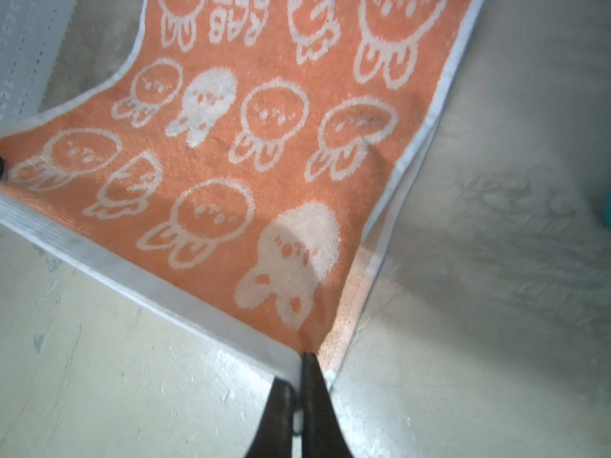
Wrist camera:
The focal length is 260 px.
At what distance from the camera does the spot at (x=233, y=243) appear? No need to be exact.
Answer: 0.14 meters.
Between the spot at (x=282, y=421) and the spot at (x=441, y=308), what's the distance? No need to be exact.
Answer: 0.11 meters.
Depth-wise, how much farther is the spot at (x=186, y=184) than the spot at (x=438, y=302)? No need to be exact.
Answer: 0.02 meters.
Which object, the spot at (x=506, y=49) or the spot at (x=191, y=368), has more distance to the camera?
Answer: The spot at (x=191, y=368).
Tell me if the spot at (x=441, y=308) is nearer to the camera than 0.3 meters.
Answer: Yep.
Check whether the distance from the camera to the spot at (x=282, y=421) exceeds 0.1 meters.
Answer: Nope.
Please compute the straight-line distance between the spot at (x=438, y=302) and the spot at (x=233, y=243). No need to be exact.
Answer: 0.12 meters.
